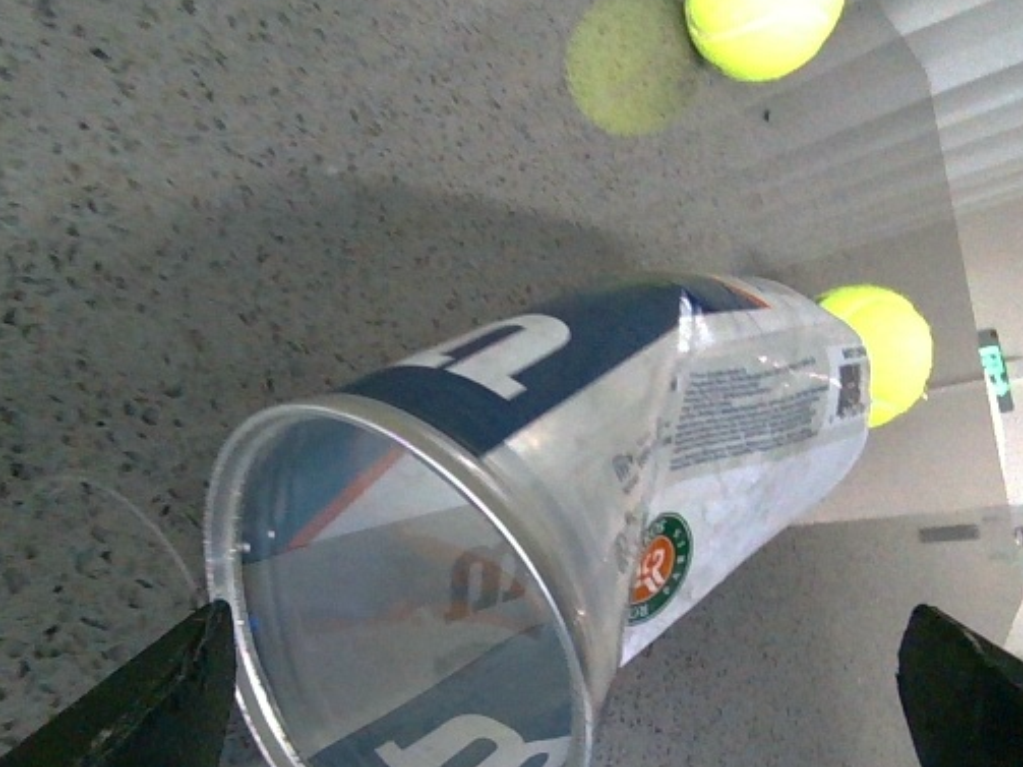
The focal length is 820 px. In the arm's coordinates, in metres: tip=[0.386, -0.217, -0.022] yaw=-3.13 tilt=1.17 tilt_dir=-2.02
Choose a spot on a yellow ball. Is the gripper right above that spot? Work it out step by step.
Yellow ball: pixel (759, 19)
Where the gripper would land: (293, 688)
Error right in the image ~ 0.159 m
Error up in the image ~ 0.296 m
Image right, in the arm's axes = (cos(yaw), sin(yaw)) = (cos(-3.13), sin(-3.13)) = (-1.000, -0.012)
Image up, in the arm's axes = (-sin(yaw), cos(yaw)) = (0.012, -1.000)
Move = error right * image right + error up * image up = 0.159 * (-1.000, -0.012) + 0.296 * (0.012, -1.000) = (-0.155, -0.298) m
New position = tip + move = (0.386, -0.217) + (-0.155, -0.298) = (0.231, -0.515) m
Distance to move = sqrt((-0.155)**2 + (-0.298)**2) = 0.336 m
Lined up (within 0.02 m)? 0.336 >= 0.02, so no
